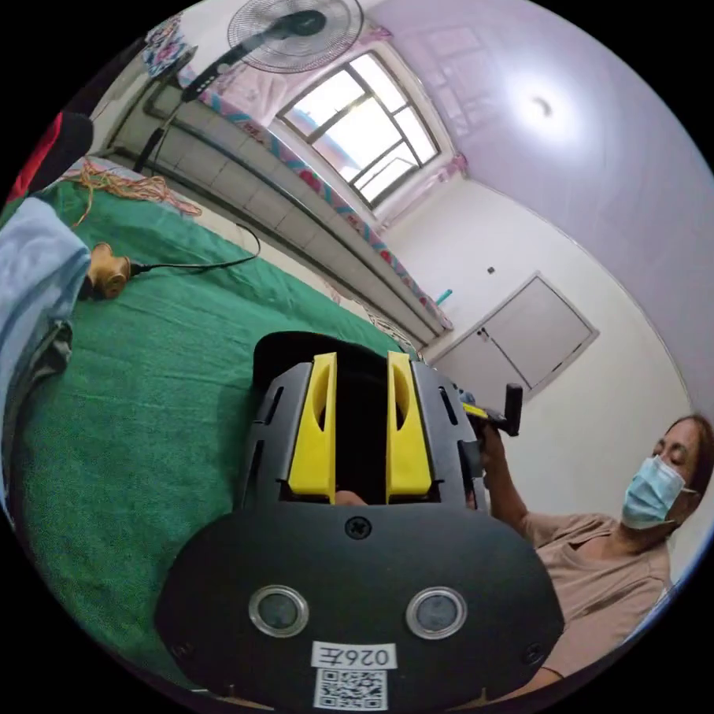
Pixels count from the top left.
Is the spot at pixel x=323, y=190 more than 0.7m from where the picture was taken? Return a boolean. true
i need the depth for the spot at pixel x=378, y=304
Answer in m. 2.160m
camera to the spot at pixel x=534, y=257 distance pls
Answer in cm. 252.2cm
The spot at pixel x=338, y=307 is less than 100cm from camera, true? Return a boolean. true
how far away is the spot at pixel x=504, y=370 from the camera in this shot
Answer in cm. 260.4cm
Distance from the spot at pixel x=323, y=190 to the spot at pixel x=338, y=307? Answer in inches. 34.3in
